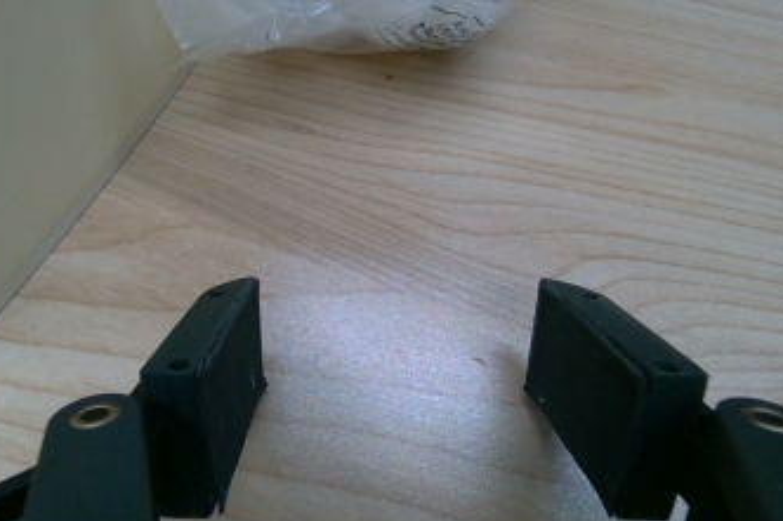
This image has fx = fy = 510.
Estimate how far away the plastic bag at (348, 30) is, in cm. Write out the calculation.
Real size: about 7.9 cm
Endpoints: (170, 30), (491, 30)
Apparent size = 491 - 170 = 321 px
Depth = focal length * real size / apparent size = 510 * 7.9 / 321 = 12.6 cm
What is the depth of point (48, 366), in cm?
10.9
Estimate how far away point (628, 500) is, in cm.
6.8
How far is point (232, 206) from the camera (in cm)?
13.1
